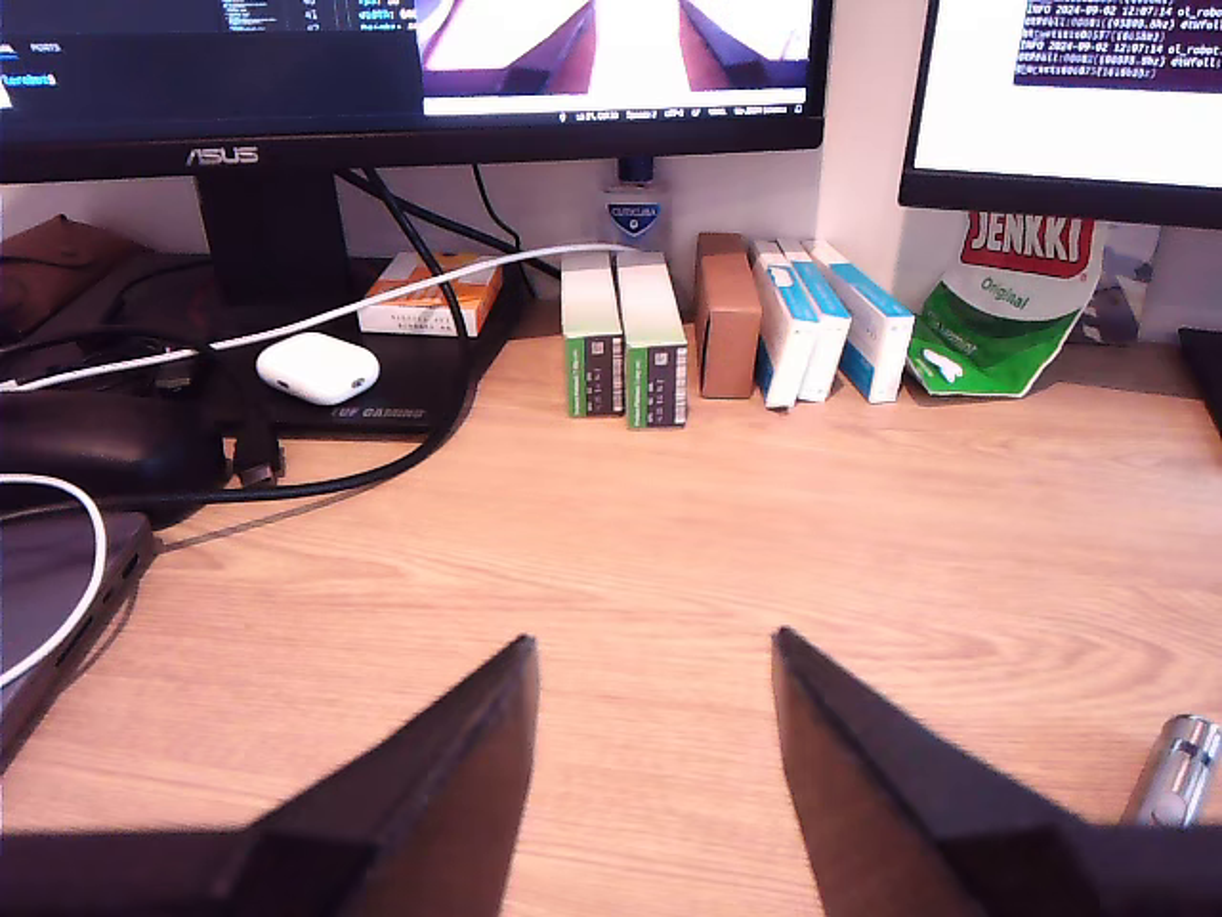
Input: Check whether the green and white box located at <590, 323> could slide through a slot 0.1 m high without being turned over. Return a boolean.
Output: true
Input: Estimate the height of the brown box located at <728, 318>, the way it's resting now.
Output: I'd say 0.054 m.
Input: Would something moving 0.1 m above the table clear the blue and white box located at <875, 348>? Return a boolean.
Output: true
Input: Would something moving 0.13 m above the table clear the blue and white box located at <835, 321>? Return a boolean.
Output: true
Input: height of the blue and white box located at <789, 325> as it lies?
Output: I'd say 0.052 m.
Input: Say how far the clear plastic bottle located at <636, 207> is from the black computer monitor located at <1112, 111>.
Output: ~0.285 m
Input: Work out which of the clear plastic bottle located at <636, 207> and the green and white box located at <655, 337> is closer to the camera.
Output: The closer one is the green and white box.
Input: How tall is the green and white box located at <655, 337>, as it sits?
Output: Its top is 0.051 m up.
